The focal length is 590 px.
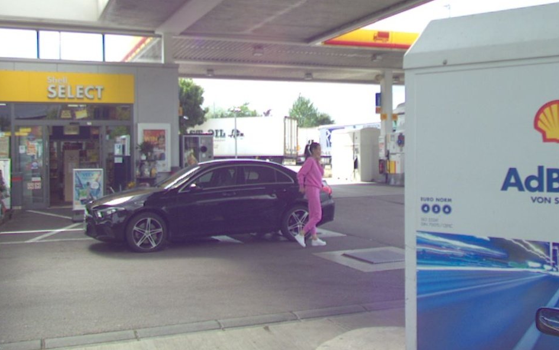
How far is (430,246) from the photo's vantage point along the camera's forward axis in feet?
32.6

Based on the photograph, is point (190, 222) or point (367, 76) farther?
point (367, 76)

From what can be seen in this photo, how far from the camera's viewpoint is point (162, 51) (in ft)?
68.0

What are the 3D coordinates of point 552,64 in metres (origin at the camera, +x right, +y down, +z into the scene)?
(1.47, -0.58, 3.23)

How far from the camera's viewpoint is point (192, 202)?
974cm

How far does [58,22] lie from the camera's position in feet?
51.9

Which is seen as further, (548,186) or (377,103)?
(377,103)

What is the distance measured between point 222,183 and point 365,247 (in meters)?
3.02

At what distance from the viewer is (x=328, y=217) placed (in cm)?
1071

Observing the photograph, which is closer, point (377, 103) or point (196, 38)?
point (196, 38)

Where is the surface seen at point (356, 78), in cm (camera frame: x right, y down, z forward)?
(388, -471, 2955)

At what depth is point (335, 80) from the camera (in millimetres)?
30644

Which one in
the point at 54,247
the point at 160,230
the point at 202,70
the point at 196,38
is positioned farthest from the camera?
the point at 202,70

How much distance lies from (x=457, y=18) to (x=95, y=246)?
26.9 feet

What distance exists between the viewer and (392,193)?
20922mm

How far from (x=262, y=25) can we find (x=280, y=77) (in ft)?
39.6

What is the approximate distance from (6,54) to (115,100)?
10.2 feet

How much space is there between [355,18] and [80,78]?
777 cm

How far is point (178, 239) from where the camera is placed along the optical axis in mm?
9661

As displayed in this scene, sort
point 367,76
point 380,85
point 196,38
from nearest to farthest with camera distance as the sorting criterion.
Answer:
point 196,38 → point 367,76 → point 380,85

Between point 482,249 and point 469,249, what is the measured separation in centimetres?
20

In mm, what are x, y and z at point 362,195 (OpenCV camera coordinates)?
(2850, 667, 20608)

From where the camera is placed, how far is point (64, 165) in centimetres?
1798
